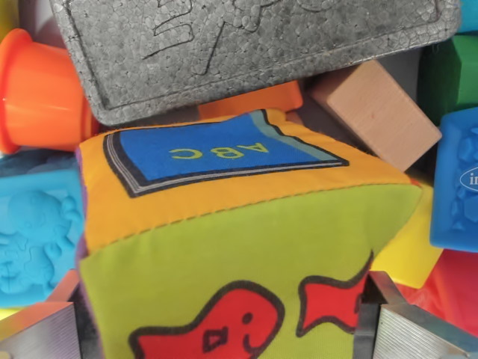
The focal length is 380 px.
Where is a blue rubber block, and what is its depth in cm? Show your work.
Position in the image: (455, 201)
Opposite edges: (454, 112), (454, 249)
Size in pixels = 249 - 112 = 137 px
Actual size ~ 5.4 cm
Distance = focal length * actual size / size in pixels = 380 * 5.4 / 137 = 15.0 cm
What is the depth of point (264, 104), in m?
0.16
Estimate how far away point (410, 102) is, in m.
0.14
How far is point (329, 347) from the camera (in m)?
0.09
